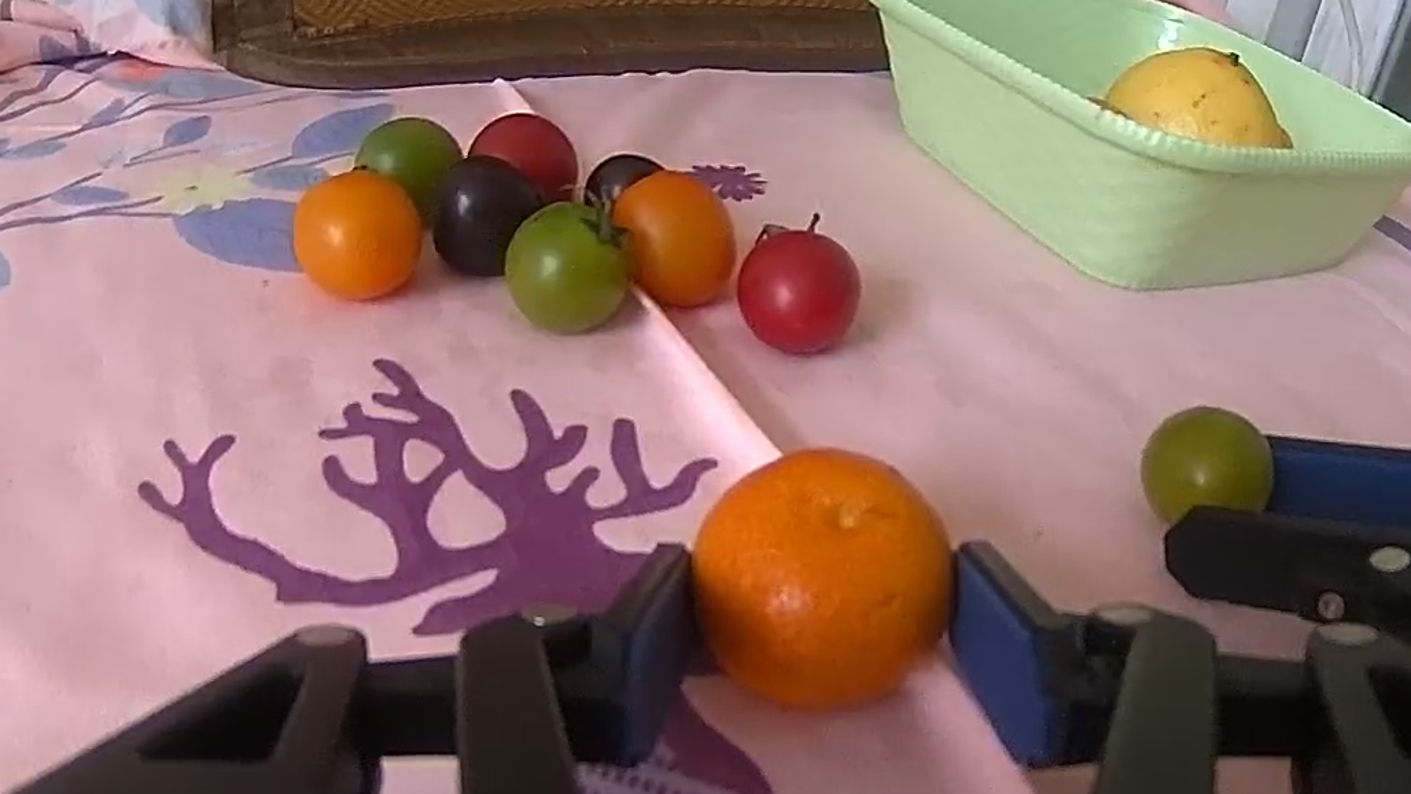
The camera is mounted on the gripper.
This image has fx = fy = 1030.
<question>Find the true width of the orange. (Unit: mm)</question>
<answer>Probably around 38mm.</answer>
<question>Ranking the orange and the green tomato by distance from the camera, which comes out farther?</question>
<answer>I'd go with the green tomato.</answer>
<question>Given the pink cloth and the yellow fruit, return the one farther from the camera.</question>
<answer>The yellow fruit, I'd say.</answer>
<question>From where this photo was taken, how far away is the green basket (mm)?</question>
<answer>About 275mm.</answer>
